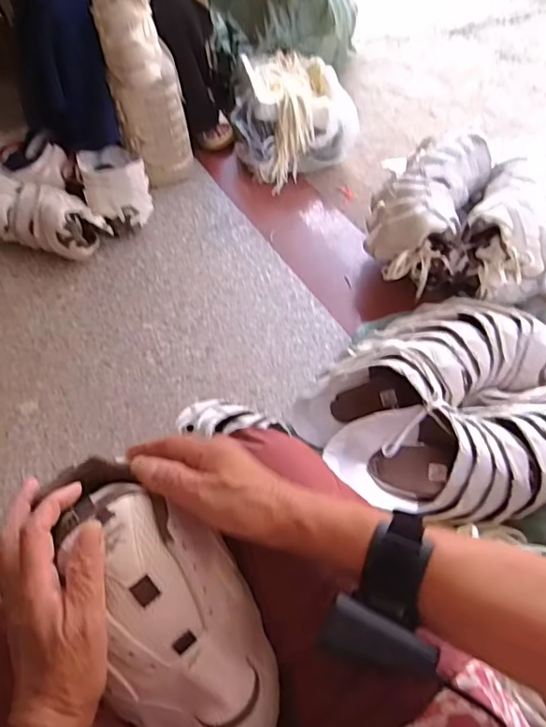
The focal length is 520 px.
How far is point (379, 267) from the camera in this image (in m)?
1.18

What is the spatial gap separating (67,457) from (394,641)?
2.471 ft

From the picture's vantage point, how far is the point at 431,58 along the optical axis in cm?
211.8

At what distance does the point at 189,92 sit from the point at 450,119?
3.054 ft

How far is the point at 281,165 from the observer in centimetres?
139.9

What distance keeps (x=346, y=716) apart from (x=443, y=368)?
0.60 meters

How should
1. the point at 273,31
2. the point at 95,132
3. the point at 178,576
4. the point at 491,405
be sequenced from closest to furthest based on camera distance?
1. the point at 178,576
2. the point at 491,405
3. the point at 95,132
4. the point at 273,31

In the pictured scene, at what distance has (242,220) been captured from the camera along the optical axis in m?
1.31

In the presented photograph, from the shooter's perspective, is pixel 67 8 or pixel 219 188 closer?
pixel 67 8

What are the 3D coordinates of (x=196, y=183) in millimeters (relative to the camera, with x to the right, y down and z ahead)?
(-202, -477, 1388)

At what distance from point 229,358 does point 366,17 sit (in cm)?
204.4

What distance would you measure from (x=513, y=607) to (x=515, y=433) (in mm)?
543

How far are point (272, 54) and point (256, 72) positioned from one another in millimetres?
106

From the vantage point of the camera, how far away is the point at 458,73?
6.611ft

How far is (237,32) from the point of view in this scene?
1.56 metres

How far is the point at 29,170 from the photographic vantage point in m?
1.25

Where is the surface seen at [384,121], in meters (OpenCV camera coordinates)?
(0.371, -0.802, 1.737)

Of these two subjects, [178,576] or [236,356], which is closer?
[178,576]

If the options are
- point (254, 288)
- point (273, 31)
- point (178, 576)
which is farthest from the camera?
point (273, 31)

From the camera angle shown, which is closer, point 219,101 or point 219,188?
point 219,188

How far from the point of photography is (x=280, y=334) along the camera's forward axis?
3.603 feet

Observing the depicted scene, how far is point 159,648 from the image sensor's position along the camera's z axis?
0.36 metres

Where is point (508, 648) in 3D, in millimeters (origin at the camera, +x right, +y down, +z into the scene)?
(136, 165, 303)
